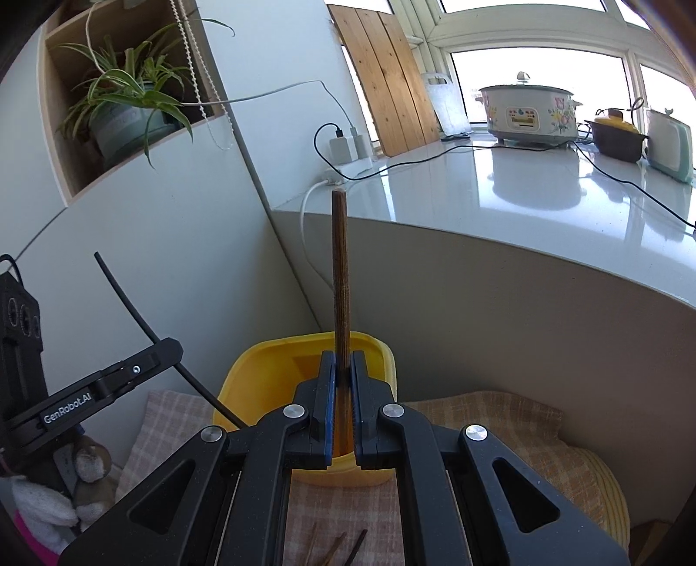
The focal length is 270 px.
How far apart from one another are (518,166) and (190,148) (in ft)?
1.761

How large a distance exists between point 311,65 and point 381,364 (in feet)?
1.836

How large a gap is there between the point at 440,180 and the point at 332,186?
0.685 ft

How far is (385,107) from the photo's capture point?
0.533m

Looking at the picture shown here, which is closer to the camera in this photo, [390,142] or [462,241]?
[462,241]

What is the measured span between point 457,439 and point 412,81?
81.3 cm

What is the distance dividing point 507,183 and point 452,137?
0.475 m

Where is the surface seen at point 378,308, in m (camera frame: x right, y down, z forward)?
(0.050, 0.027, 0.374)

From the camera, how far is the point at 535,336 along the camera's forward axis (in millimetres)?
200

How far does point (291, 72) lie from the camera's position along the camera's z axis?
1.253 feet

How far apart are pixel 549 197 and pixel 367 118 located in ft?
1.494

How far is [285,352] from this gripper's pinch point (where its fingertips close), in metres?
0.127

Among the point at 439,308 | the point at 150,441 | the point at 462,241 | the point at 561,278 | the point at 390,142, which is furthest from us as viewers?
the point at 390,142

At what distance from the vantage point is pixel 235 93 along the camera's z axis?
0.339 m

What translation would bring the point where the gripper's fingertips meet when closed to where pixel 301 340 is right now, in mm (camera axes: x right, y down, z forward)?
(-38, 9, 104)

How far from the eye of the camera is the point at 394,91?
1.758 feet

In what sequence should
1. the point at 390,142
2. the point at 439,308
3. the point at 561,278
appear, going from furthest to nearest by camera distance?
the point at 390,142, the point at 439,308, the point at 561,278

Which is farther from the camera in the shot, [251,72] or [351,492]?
[251,72]

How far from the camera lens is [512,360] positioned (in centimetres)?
23.7

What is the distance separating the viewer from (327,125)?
0.462 meters

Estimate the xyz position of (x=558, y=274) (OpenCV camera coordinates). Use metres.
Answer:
(0.164, -0.012, 0.155)

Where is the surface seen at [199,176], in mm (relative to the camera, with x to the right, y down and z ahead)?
(-233, -185, 363)

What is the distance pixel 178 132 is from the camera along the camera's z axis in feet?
1.043

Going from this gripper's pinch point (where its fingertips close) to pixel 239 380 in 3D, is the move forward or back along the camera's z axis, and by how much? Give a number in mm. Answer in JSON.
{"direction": "forward", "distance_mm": 92}

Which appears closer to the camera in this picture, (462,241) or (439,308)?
(462,241)

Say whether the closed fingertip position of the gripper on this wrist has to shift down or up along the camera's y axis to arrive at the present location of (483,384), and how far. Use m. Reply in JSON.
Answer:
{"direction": "down", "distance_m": 0.085}

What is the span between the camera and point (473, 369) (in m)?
0.293
